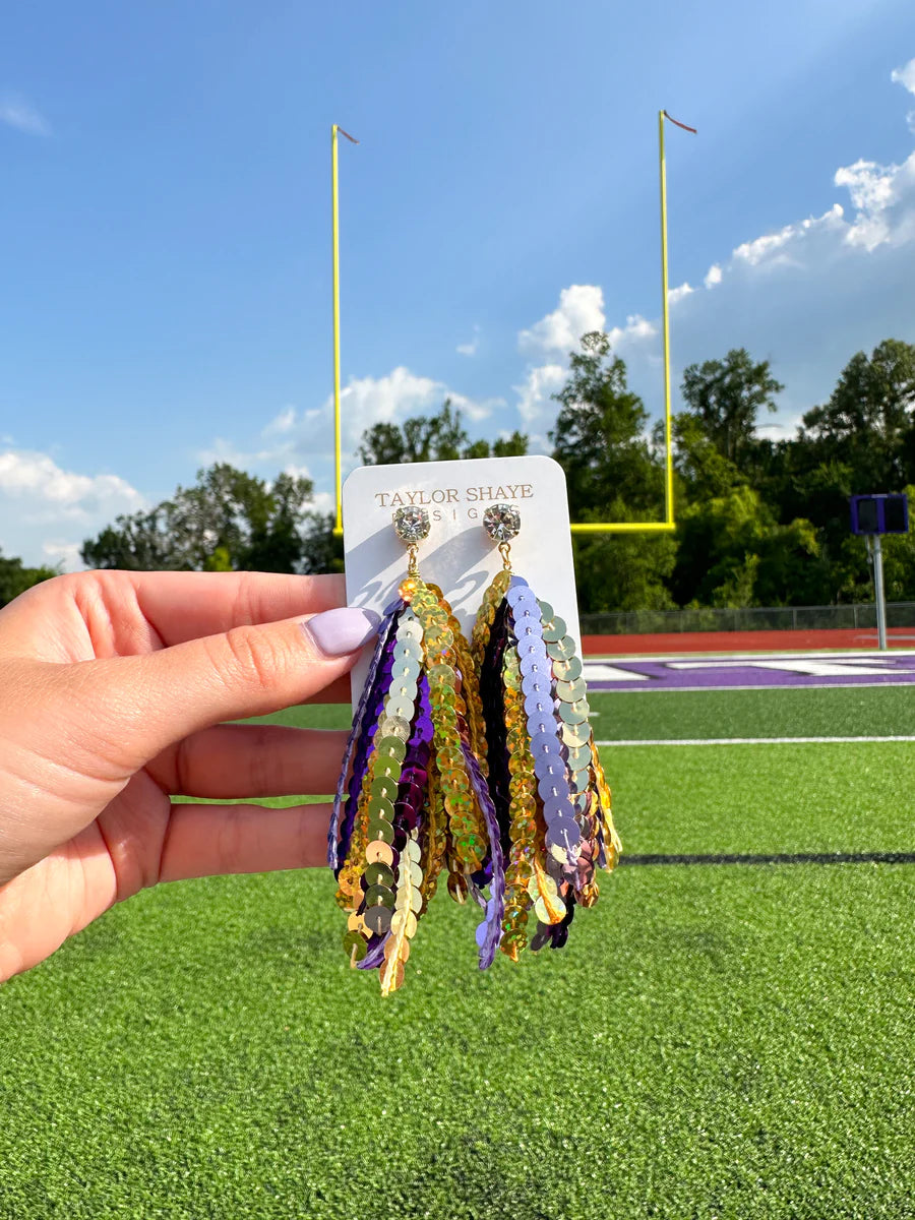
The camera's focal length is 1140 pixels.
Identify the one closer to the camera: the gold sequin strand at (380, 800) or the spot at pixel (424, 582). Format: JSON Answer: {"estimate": "gold sequin strand at (380, 800)"}
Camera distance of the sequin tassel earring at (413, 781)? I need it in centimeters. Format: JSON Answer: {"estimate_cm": 24.1}
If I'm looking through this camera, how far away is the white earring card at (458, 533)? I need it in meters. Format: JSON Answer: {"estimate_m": 0.263}
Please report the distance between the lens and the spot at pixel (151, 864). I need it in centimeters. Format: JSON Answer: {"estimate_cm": 31.0}
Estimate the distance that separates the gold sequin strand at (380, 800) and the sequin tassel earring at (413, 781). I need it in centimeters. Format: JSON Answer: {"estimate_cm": 1.6}
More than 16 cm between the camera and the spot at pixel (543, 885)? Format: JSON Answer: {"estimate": true}
